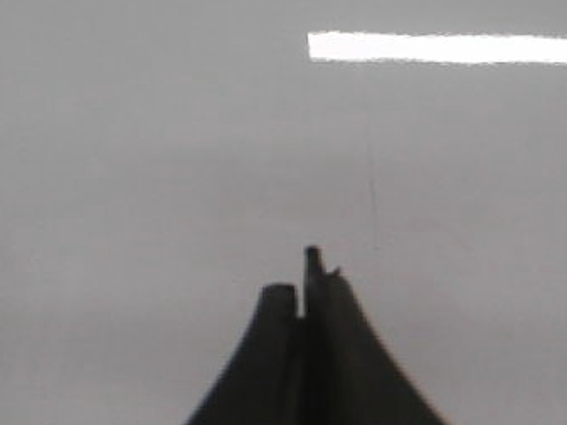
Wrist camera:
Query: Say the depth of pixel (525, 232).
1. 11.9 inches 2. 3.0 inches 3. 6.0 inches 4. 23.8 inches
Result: 1. 11.9 inches
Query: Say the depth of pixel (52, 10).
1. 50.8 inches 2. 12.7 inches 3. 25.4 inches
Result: 2. 12.7 inches
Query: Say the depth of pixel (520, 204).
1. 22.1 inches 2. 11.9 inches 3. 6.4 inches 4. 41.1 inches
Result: 2. 11.9 inches
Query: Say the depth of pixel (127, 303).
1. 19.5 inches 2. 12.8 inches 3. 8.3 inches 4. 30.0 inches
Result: 2. 12.8 inches
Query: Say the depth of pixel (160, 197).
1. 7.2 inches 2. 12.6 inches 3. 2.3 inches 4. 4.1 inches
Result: 2. 12.6 inches
